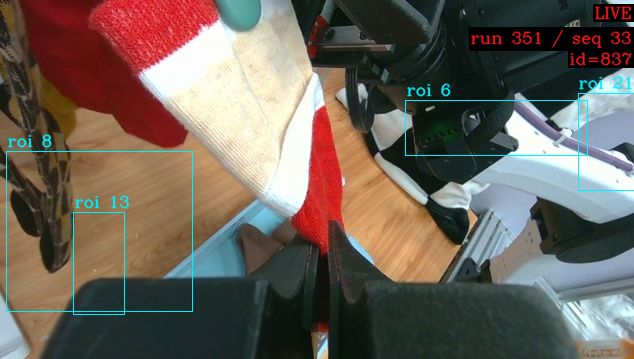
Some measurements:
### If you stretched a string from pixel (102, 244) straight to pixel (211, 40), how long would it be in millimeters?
461

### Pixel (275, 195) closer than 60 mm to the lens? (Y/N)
N

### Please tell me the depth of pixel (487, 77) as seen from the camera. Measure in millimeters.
204

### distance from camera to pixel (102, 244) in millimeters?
433

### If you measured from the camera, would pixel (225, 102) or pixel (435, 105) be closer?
pixel (225, 102)

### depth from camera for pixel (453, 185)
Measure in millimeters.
716

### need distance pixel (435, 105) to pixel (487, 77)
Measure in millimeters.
38

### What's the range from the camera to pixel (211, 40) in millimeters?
80

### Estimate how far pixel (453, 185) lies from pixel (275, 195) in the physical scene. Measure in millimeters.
696

